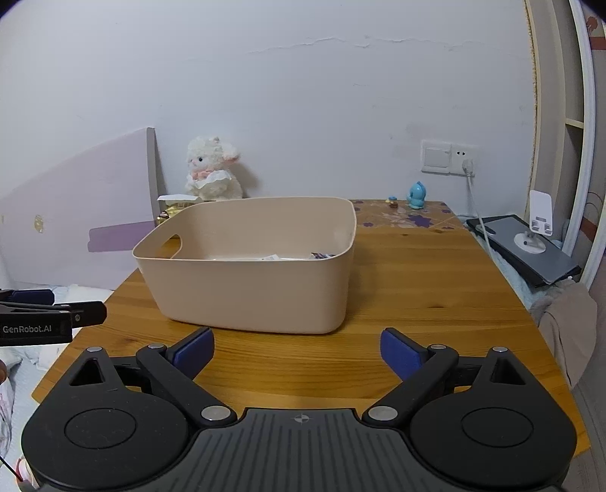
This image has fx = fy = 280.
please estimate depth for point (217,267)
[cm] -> About 29.4 centimetres.
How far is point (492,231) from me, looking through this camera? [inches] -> About 25.1 inches.
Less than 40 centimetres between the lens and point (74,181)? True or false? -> False.
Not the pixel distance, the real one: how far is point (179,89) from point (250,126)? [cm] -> About 25.9 centimetres.
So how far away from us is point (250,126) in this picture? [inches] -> About 27.7 inches.
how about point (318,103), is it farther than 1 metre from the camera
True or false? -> False.
